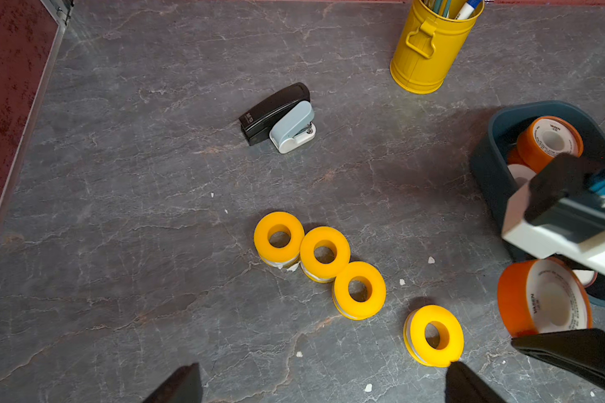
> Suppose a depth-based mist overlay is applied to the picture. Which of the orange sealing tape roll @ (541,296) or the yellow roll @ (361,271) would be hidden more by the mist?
the yellow roll
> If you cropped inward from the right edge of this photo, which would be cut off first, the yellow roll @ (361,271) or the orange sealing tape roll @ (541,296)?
the orange sealing tape roll
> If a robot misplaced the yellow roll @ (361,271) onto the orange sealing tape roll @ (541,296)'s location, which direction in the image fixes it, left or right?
left
